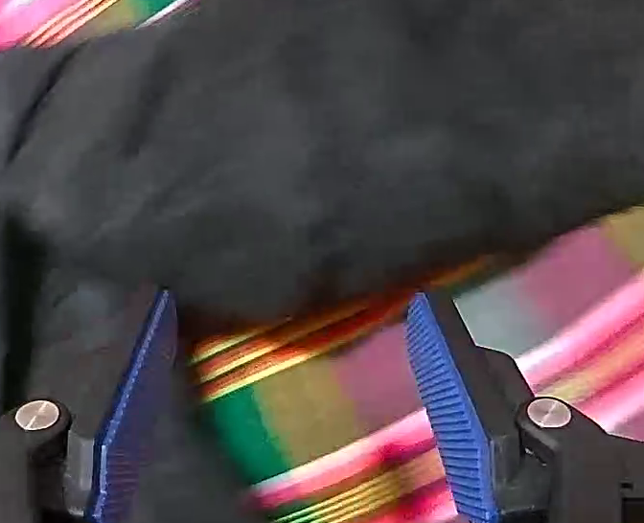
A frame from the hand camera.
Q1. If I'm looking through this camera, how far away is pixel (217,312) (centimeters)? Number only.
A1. 20.9

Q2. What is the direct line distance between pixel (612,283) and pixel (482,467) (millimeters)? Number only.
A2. 135

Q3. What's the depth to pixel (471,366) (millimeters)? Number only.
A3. 90

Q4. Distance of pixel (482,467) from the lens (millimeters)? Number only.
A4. 73

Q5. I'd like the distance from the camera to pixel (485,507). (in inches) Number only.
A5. 2.7

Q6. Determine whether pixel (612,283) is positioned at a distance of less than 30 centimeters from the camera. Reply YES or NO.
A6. YES

